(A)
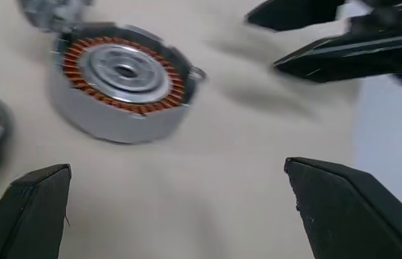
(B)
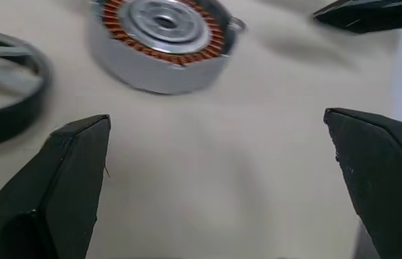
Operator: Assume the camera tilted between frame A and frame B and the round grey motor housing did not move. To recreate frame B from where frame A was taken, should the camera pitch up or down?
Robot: down
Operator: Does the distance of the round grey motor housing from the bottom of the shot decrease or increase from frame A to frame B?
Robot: increase
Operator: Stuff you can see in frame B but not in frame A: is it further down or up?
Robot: down
